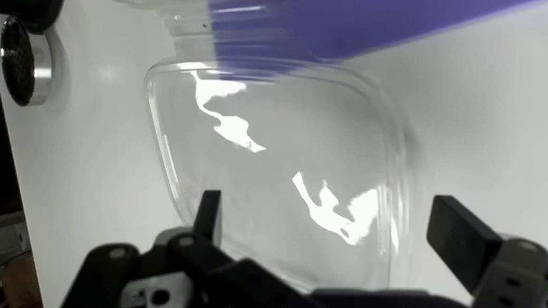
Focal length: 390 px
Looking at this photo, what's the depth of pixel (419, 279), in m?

0.202

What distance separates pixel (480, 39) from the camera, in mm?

166

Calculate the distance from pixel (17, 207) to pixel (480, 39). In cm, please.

181.6

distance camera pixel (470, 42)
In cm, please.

16.9

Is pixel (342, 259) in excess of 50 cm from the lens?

No.

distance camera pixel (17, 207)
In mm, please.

1547

